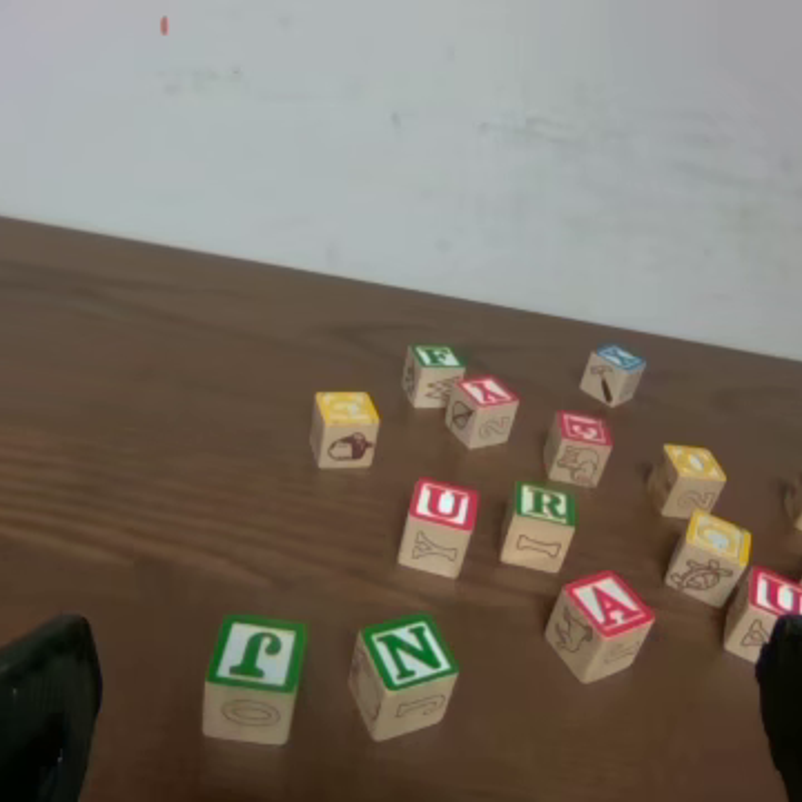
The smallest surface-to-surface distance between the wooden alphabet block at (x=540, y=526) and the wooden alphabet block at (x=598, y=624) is 0.03 metres.
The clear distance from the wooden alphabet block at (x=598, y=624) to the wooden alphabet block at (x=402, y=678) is 0.06 metres.
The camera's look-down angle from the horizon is 32°.
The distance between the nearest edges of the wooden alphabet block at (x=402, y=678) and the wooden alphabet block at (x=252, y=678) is 0.02 metres.
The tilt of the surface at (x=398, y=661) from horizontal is 1°.
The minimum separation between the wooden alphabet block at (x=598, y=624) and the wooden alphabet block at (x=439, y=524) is 0.05 metres.
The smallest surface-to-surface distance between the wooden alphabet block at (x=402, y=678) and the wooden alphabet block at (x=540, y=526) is 0.08 metres.
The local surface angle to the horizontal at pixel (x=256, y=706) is 89°.
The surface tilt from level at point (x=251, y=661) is 1°.
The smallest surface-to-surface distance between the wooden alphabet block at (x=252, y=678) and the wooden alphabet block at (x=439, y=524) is 0.08 metres.
